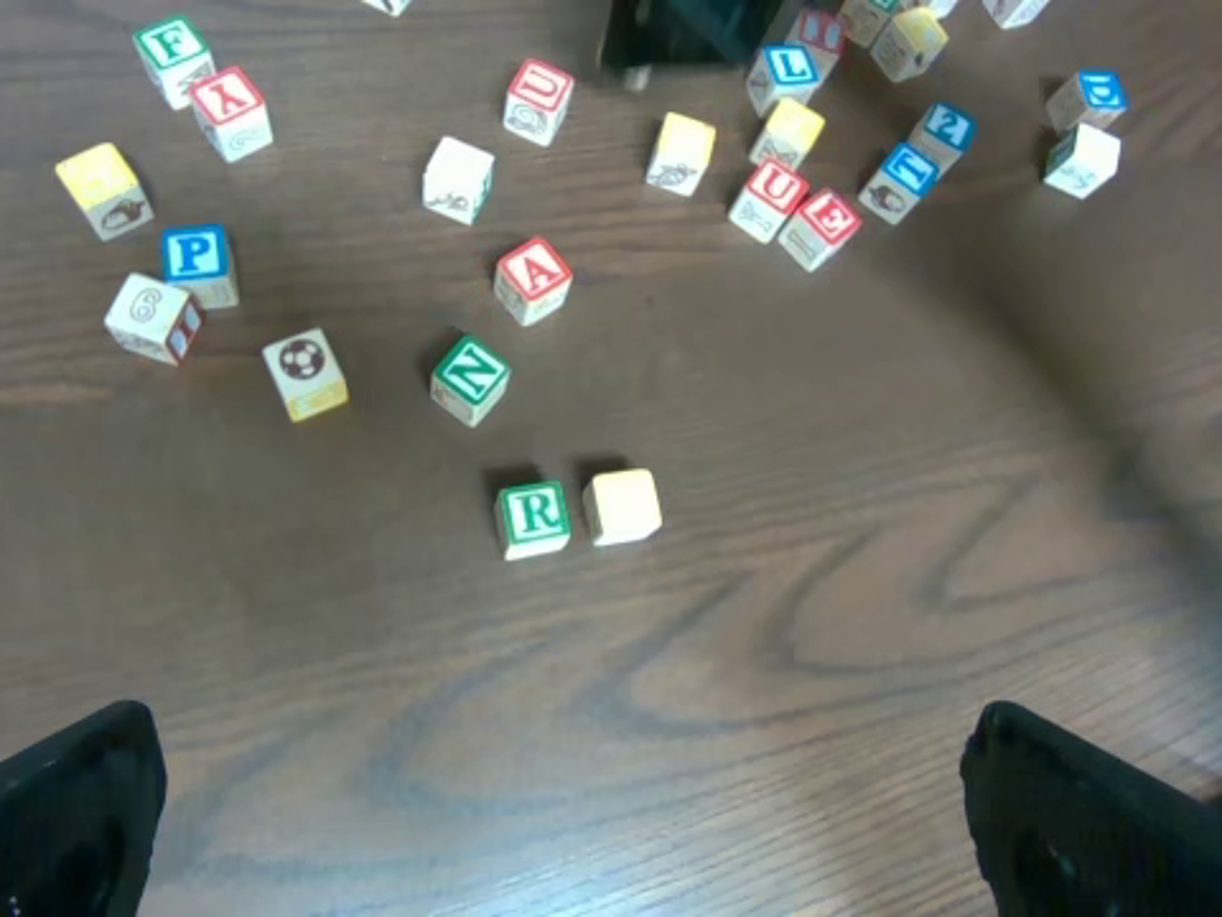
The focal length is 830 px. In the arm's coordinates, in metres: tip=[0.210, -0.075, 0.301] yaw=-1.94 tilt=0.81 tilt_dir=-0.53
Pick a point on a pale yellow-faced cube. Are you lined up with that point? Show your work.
Pale yellow-faced cube: pixel (619, 495)
Going straight down, the gripper lands at: (437, 751)
Error right in the picture ≈ 0.080 m
Error up in the picture ≈ 0.120 m
Picture right, in the arm's axes = (cos(yaw), sin(yaw)) = (cos(-1.94), sin(-1.94)) = (-0.361, -0.933)
Picture up, in the arm's axes = (-sin(yaw), cos(yaw)) = (0.933, -0.361)
Move = error right · picture right + error up · picture up = 0.080 · (-0.361, -0.933) + 0.120 · (0.933, -0.361) = (0.083, -0.118) m
Target = tip + move = (0.210, -0.075) + (0.083, -0.118) = (0.293, -0.193) m
Distance to move = √(0.083² + (-0.118)²) = 0.144 m
Lined up (within 0.02 m)? 0.144 ≥ 0.02, so no
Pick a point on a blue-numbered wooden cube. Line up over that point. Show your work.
Blue-numbered wooden cube: pixel (197, 253)
Going straight down, the gripper lands at: (437, 751)
Error right in the picture ≈ -0.132 m
Error up in the picture ≈ 0.228 m
Picture right, in the arm's axes = (cos(yaw), sin(yaw)) = (cos(-1.94), sin(-1.94)) = (-0.361, -0.933)
Picture up, in the arm's axes = (-sin(yaw), cos(yaw)) = (0.933, -0.361)
Move = error right · picture right + error up · picture up = -0.132 · (-0.361, -0.933) + 0.228 · (0.933, -0.361) = (0.260, 0.041) m
Target = tip + move = (0.210, -0.075) + (0.260, 0.041) = (0.470, -0.034) m
Distance to move = √(0.260² + 0.041²) = 0.263 m
Already lined up (within 0.02 m)? 0.263 ≥ 0.02, so no
